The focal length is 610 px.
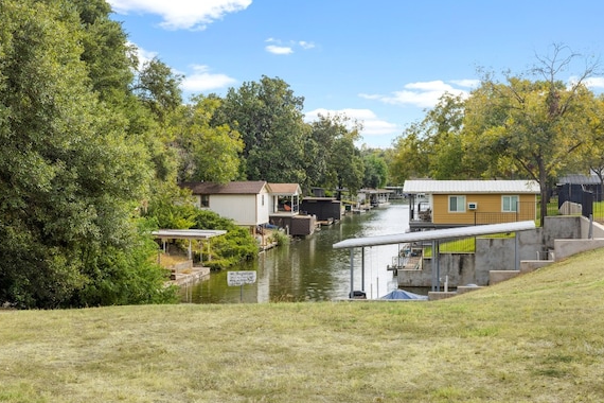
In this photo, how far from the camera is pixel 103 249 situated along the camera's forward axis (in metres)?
20.9

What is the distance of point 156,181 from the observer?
119 feet

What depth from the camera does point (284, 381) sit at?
7.44 meters

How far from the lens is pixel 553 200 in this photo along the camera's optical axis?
66.7 m

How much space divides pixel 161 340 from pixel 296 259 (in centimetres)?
3598

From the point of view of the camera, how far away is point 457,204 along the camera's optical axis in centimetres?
3856

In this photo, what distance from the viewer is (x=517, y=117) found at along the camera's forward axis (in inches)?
1433

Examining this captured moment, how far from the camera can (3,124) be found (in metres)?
16.5

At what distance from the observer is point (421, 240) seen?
78.6ft

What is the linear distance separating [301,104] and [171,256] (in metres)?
39.6

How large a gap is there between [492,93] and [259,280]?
69.2 ft

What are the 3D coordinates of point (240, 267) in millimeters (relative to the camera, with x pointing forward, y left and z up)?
(41707, 4255, -4545)

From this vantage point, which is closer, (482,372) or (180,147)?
(482,372)

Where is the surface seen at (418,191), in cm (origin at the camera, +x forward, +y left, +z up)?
(3898, -746, 65)

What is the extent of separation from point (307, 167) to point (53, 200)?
6052 centimetres

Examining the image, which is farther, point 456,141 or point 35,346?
point 456,141

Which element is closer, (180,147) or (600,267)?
(600,267)

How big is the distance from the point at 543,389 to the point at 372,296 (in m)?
23.2

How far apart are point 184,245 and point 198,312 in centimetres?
3052

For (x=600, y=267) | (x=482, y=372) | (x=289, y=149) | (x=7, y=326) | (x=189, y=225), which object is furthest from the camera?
(x=289, y=149)

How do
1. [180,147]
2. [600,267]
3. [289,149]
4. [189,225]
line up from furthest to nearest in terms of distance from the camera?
[289,149] → [180,147] → [189,225] → [600,267]

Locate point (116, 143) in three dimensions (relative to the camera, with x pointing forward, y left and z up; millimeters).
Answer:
(20145, 6162, 1914)

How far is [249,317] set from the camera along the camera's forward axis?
1146cm
